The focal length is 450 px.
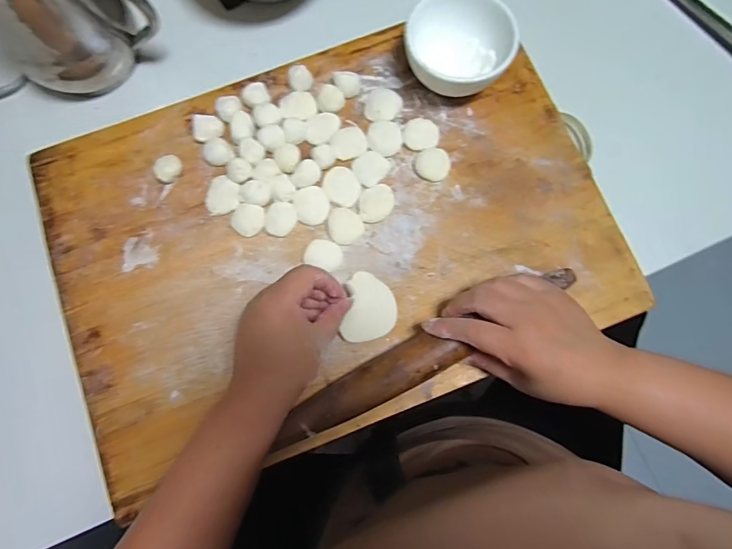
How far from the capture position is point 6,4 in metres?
0.372

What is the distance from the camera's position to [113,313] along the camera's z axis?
402mm

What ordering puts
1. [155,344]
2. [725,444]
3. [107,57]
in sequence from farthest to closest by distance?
[107,57] → [155,344] → [725,444]

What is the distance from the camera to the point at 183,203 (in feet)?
1.382

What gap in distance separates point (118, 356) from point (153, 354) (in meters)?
0.031

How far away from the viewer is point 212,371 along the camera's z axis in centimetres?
39.2

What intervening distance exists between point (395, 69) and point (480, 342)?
286 millimetres

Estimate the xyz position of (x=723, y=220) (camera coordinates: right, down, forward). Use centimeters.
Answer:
(49.5, -7.5, 61.8)

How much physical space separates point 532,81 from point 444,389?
1.026 ft

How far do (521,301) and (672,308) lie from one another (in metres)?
1.531

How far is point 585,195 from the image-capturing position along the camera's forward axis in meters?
0.418

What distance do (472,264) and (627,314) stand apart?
14.2 cm

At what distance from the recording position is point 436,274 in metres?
0.406

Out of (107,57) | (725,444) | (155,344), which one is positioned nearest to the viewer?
(725,444)

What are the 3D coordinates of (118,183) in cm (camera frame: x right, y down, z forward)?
(-23.7, -8.8, 42.8)

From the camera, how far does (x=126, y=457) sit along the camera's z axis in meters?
0.377

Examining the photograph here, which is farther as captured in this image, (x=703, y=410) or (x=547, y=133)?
(x=547, y=133)

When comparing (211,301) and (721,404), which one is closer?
(721,404)

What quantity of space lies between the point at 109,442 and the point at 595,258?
457 mm

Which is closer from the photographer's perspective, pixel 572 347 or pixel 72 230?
pixel 572 347

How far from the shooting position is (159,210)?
420 mm

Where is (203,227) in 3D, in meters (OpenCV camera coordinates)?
(-0.151, -0.044, 0.417)

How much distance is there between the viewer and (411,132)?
42.5 cm
